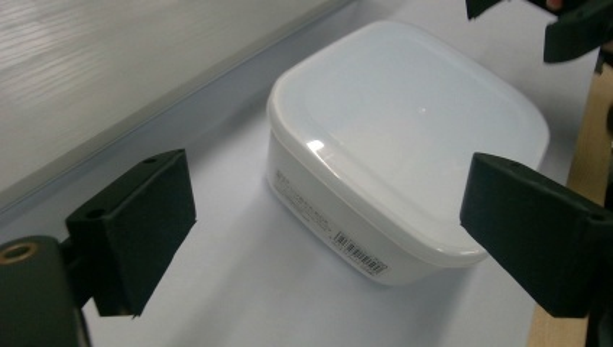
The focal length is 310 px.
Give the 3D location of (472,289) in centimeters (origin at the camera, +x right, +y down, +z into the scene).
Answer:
(9.2, 6.5, 17.4)

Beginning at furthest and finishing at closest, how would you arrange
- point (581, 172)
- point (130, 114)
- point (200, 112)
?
point (581, 172) > point (200, 112) > point (130, 114)

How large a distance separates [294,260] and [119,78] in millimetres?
147

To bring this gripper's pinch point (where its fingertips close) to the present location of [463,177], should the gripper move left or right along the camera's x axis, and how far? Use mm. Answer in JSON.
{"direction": "right", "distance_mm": 55}

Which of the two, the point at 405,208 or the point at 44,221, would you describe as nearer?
the point at 405,208

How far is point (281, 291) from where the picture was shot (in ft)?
0.50

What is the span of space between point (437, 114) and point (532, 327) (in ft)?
0.45

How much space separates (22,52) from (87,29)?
0.04 m

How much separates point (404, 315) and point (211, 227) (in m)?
0.11

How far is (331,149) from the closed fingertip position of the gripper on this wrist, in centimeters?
1.8

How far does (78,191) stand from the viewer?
158mm

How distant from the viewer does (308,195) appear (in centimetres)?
14.5

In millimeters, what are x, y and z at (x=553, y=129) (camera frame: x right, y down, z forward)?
(213, -38, 270)

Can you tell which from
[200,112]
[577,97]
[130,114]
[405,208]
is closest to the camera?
[405,208]

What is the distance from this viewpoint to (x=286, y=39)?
0.26 metres

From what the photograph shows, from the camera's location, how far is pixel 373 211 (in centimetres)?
11.7

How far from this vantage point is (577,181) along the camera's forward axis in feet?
0.84

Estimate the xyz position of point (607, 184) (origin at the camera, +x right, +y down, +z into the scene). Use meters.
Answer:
(0.253, 0.009, 0.262)

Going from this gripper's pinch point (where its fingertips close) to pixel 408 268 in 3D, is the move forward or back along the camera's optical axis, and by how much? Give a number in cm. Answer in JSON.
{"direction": "forward", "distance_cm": 1.9}

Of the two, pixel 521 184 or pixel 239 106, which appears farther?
pixel 239 106

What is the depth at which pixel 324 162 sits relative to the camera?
122mm

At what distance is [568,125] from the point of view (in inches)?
10.95

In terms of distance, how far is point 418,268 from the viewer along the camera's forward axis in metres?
0.13

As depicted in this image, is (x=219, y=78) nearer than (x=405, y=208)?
No

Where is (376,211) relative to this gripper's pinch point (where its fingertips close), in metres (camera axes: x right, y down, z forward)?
(0.016, 0.012, 0.004)

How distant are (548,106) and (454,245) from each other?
260 mm

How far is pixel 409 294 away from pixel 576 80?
0.32 meters
